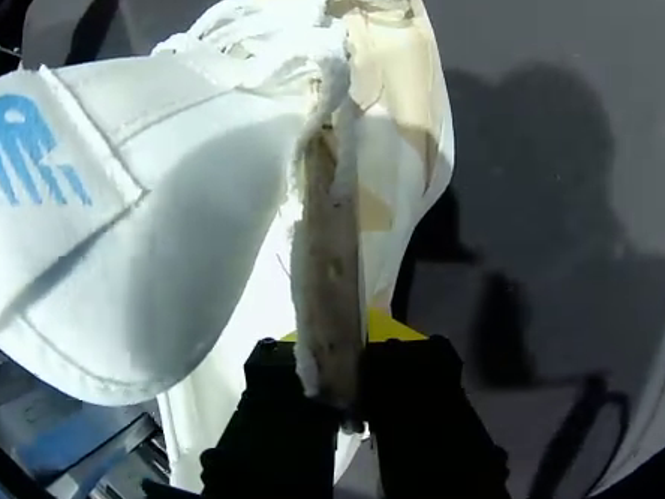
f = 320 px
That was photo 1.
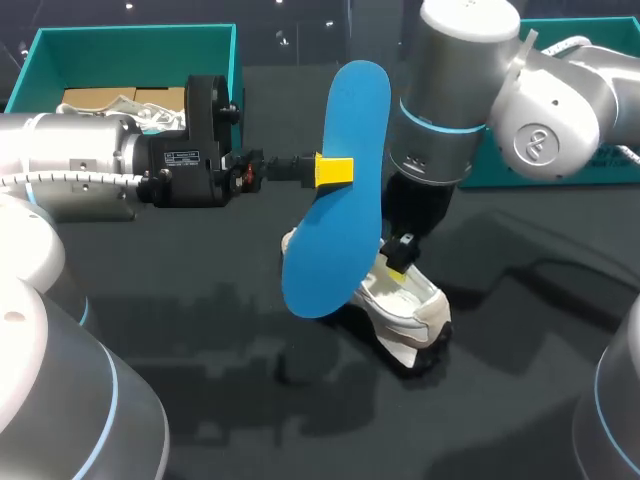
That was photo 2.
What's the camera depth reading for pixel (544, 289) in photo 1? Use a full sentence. The camera's distance to pixel (544, 289) in photo 1 comes out to 18.1 cm.
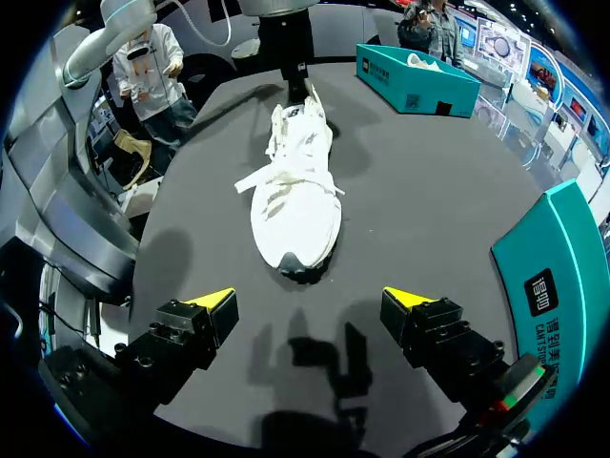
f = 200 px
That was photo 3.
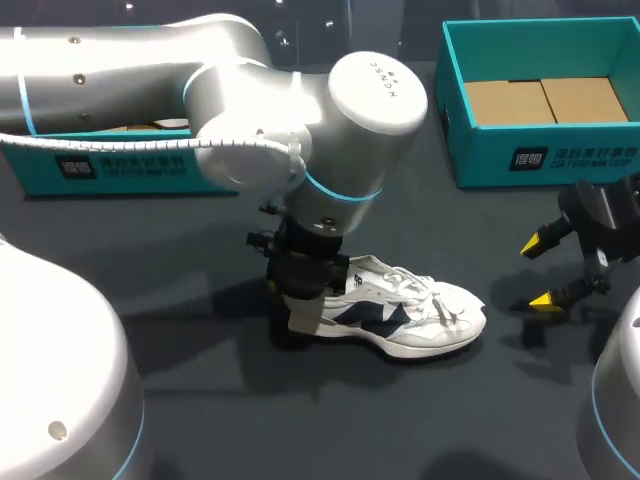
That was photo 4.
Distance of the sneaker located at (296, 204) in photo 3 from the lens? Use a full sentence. The distance between the lens and the sneaker located at (296, 204) in photo 3 is 20.8 cm.
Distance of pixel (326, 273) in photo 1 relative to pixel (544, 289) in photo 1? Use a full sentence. Between pixel (544, 289) in photo 1 and pixel (326, 273) in photo 1, the distance is 17.8 cm.
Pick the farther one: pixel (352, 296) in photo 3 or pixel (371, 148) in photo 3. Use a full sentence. Between pixel (352, 296) in photo 3 and pixel (371, 148) in photo 3, the greater distance from the camera belongs to pixel (371, 148) in photo 3.
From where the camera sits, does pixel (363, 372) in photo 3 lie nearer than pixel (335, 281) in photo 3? Yes
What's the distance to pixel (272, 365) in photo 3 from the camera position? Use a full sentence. The range from the camera to pixel (272, 365) in photo 3 is 18.4 cm.
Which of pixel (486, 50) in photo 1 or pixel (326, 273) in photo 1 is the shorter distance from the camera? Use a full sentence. Of pixel (486, 50) in photo 1 and pixel (326, 273) in photo 1, the lower depth value goes to pixel (326, 273) in photo 1.
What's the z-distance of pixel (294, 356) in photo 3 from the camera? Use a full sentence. From the look of it, pixel (294, 356) in photo 3 is 19.0 cm from the camera.
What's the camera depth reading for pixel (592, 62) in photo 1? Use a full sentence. The depth of pixel (592, 62) in photo 1 is 13.8 cm.
